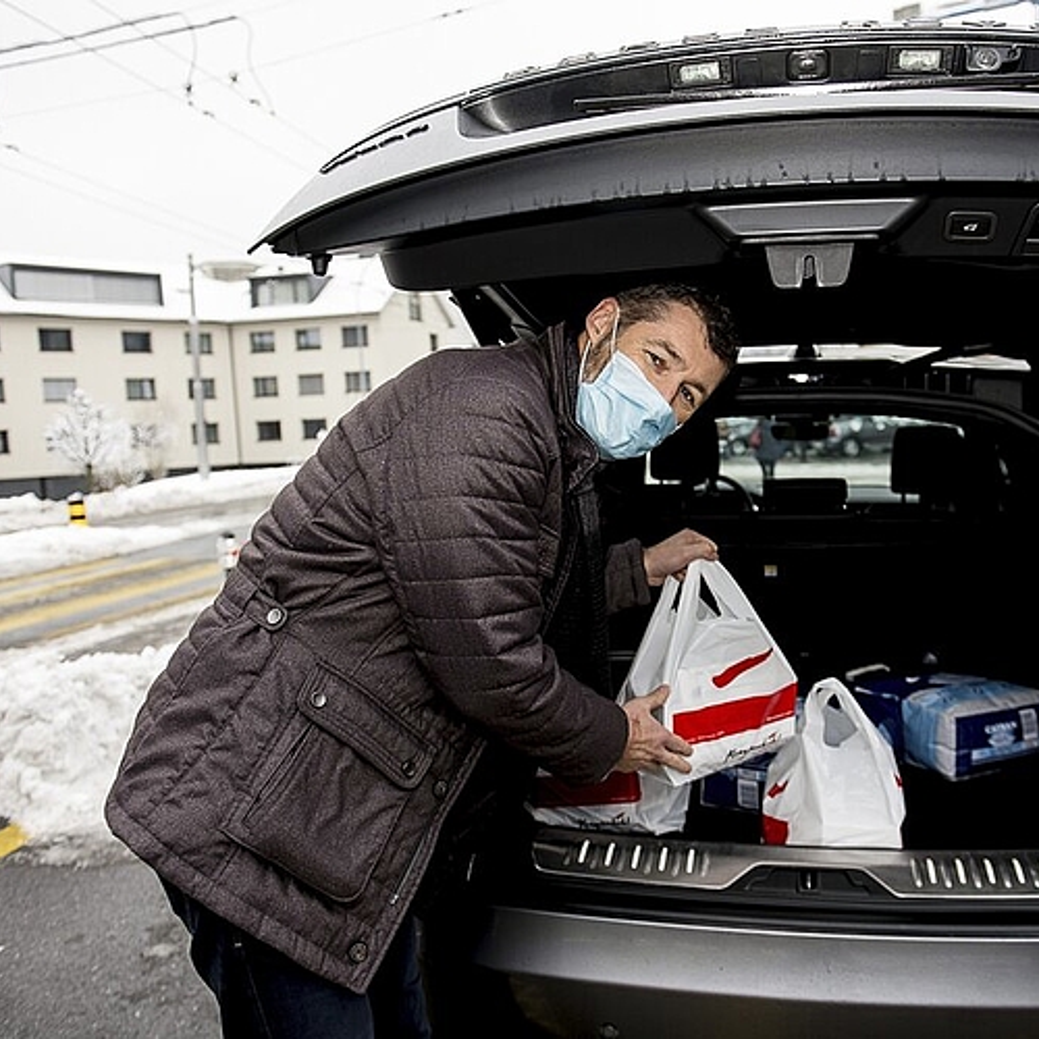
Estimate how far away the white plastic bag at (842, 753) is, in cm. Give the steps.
Endpoints: (833, 678), (833, 848)
Real size ~ 34.2 cm
Size in pixels = 848 - 678 = 170 px
Focal length ~ 1020 px
Distance = focal length * real size / size in pixels = 1020 * 34.2 / 170 = 205.2 cm
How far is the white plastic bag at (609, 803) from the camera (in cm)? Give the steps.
Endpoints: (529, 795), (688, 806)
Real size ~ 32.2 cm
Size in pixels = sqrt((688 - 529)**2 + (806 - 795)**2) = 159 px
Distance = focal length * real size / size in pixels = 1020 * 32.2 / 159 = 206.6 cm
